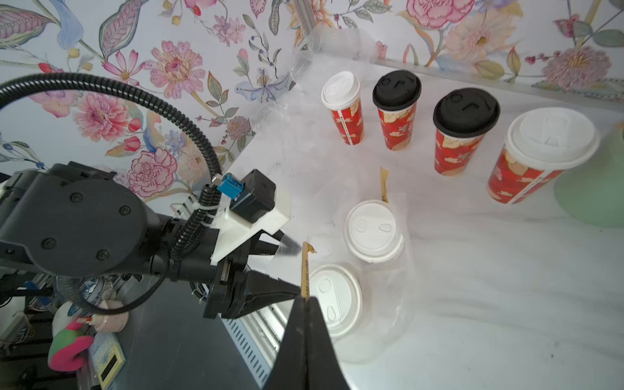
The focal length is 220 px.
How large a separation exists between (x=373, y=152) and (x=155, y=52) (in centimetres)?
62.0

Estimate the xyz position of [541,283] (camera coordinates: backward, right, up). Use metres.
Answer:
(-0.362, 0.393, -0.149)

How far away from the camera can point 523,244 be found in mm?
391

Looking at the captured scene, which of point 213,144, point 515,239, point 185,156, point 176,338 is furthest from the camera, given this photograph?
point 213,144

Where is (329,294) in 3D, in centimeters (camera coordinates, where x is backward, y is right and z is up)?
(-30.9, 3.5, -14.2)

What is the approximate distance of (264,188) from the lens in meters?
0.19

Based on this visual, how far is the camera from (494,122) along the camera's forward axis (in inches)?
13.15

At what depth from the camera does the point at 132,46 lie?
53.1 cm

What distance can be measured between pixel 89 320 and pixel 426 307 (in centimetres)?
88.3

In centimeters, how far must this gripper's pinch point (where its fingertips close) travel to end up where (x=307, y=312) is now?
1.5

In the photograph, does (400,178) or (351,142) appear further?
(351,142)

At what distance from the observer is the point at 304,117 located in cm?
74.0

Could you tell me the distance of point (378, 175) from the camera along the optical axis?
55.0cm

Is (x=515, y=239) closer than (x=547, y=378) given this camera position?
No

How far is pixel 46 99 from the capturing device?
474 mm

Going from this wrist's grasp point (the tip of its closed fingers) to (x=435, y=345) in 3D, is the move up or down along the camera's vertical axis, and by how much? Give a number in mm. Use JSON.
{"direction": "down", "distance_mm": 208}

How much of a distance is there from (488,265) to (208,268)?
1.547ft

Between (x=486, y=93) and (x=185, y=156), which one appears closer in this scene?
(x=486, y=93)

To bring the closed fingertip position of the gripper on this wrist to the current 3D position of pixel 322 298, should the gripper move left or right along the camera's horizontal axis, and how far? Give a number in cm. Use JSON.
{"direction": "right", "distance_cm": 2.4}

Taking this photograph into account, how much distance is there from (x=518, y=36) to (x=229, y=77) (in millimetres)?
759

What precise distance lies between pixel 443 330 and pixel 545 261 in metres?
0.20

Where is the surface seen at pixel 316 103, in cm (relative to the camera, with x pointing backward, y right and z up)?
(-74.5, 4.1, 26.5)

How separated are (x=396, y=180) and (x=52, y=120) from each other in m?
0.81

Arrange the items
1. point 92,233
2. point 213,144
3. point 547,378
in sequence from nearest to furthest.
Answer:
1. point 92,233
2. point 547,378
3. point 213,144

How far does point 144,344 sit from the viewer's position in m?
0.61

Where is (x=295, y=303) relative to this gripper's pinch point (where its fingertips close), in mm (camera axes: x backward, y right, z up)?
(7, -4, 7)

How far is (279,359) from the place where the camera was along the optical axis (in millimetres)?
63
